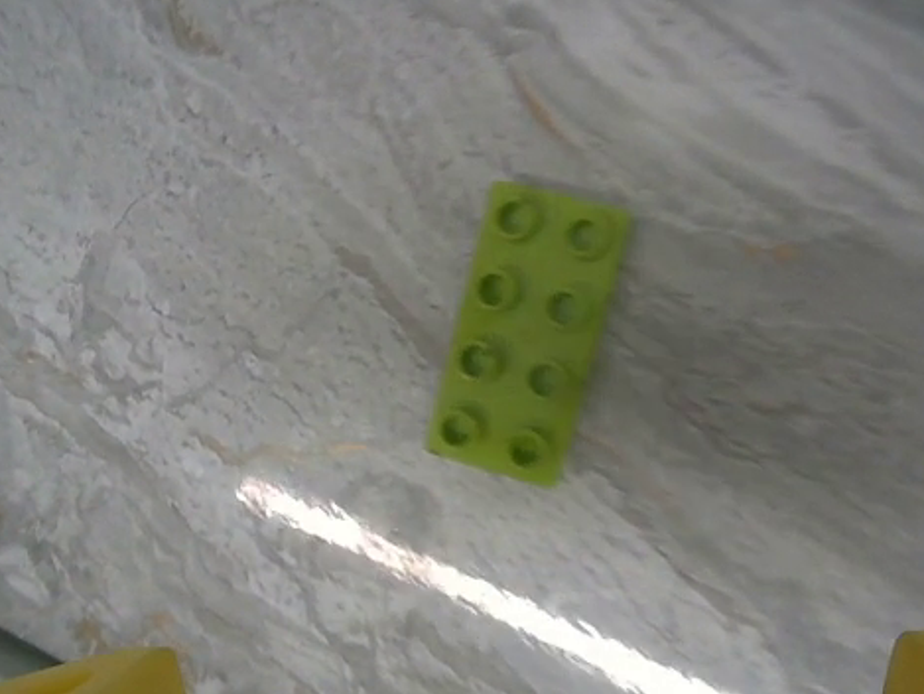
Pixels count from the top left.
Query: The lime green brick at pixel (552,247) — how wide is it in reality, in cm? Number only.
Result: 3.1
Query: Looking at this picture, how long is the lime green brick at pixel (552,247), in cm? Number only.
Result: 6.3
